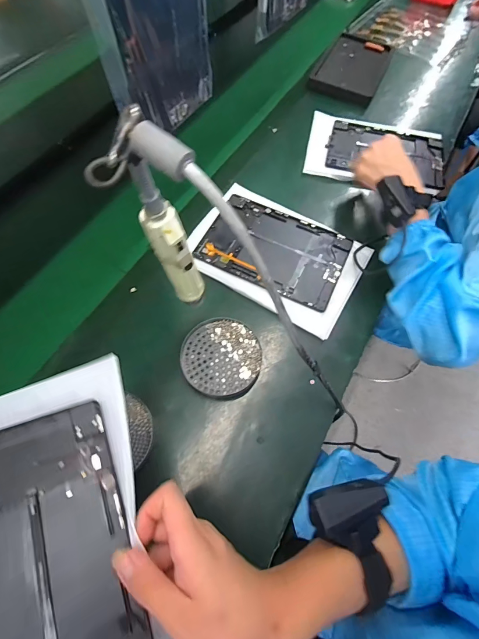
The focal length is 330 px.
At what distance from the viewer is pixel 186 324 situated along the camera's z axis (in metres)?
0.534

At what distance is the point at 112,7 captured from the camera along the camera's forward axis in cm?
32.0

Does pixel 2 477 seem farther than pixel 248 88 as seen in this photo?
No

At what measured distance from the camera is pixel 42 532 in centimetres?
27.0

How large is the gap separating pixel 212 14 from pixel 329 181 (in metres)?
1.275

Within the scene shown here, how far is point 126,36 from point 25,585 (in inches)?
20.15

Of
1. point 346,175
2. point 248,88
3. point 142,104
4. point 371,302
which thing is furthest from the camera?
point 248,88

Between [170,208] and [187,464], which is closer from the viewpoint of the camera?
[170,208]

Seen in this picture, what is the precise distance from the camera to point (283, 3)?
580 mm

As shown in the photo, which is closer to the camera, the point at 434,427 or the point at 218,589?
the point at 218,589

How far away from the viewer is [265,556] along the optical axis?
388 mm

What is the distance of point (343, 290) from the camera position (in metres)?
0.529

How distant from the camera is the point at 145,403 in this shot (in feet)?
1.499

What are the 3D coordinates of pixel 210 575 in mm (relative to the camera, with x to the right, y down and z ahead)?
(-21, 189, 245)

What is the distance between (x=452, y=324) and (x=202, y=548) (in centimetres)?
37.0

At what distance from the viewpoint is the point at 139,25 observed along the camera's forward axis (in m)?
0.355

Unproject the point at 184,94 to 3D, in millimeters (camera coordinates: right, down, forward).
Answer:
(-78, -320, 466)

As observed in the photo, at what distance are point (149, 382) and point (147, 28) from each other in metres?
0.433

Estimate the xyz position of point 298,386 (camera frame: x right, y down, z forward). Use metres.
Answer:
(0.084, 0.095, 0.465)

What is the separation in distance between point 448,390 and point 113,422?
1.245 meters

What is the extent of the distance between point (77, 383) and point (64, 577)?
15.3 cm

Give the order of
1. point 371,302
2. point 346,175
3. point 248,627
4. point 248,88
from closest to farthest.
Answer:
point 248,627, point 371,302, point 346,175, point 248,88

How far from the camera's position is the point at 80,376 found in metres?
0.323
